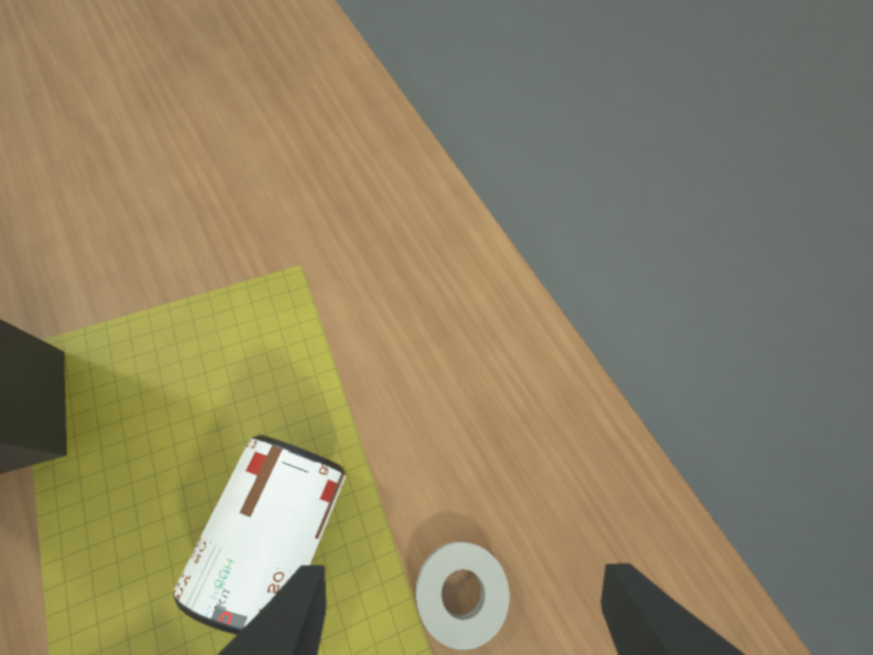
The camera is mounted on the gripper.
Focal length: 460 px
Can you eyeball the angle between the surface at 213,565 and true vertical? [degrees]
70 degrees.
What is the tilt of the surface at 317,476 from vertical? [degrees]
51 degrees.
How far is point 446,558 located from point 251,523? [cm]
14.2 cm.
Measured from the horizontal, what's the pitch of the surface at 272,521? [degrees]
15 degrees.
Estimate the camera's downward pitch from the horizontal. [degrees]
67 degrees.
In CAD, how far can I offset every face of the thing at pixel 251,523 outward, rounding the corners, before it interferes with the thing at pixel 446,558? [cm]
7.7 cm.
